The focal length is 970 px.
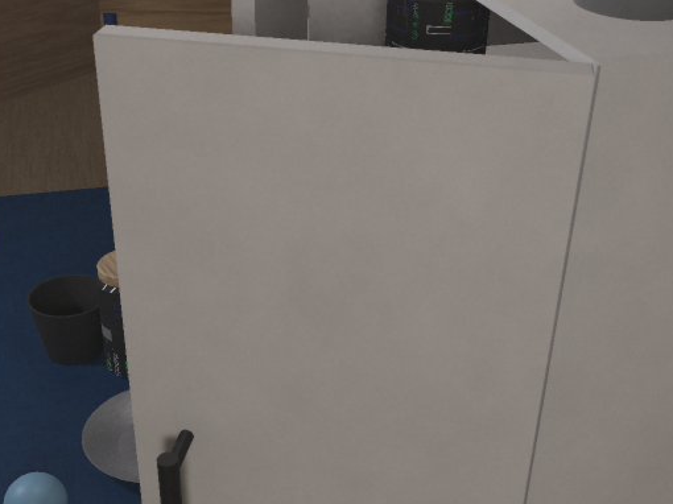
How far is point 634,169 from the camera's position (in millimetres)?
424

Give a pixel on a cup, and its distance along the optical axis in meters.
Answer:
(67, 331), 1.087 meters

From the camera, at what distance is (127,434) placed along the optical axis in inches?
39.90

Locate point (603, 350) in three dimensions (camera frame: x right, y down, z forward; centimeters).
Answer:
(13.1, 4.8, 47.4)

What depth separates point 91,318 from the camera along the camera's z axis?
3.581 feet

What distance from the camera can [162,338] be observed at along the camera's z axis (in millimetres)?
484

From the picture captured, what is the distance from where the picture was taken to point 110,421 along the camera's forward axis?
1019mm

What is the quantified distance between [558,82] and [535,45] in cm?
48.9

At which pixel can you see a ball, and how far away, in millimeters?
[34,503], 865 millimeters

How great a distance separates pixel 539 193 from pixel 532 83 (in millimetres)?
49

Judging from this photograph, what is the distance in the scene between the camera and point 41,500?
867 mm

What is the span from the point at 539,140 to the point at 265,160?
117 millimetres

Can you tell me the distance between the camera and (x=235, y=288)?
46.2 cm

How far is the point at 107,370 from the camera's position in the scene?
43.93 inches

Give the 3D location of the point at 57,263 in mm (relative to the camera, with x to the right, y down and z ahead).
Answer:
(-379, 15, 1320)
